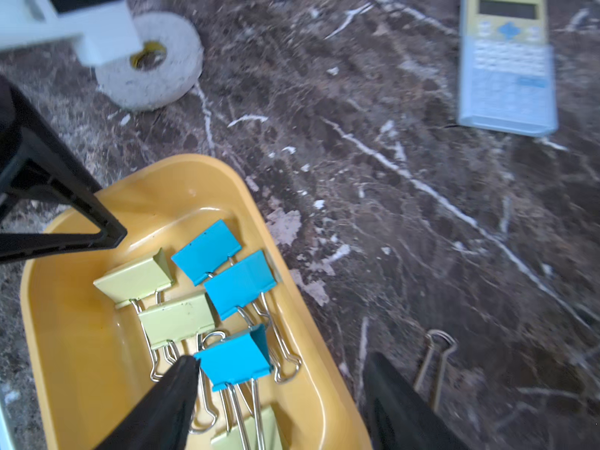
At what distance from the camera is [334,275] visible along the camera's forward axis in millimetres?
226

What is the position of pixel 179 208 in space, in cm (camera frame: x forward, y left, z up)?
(21.9, 11.0, 1.4)

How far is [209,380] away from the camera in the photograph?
7.77 inches

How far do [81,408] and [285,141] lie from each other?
0.25 m

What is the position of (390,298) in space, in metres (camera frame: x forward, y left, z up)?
(0.222, -0.076, -0.058)

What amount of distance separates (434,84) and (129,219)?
32.2cm

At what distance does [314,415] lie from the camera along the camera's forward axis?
7.68 inches

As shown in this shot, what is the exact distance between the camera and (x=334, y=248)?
23.2 centimetres

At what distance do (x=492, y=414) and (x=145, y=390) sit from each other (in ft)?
0.88

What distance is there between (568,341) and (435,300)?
0.10 metres

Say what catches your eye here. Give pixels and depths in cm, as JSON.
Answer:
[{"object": "teal clip", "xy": [234, 360], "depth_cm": 17.5}]

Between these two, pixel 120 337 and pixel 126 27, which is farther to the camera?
pixel 120 337

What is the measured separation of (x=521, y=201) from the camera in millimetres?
248

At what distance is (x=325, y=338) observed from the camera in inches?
8.35

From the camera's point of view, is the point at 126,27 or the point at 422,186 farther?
the point at 422,186

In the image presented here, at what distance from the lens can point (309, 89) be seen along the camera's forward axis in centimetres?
27.5

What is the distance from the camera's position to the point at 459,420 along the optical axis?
201 millimetres

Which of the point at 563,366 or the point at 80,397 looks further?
the point at 563,366
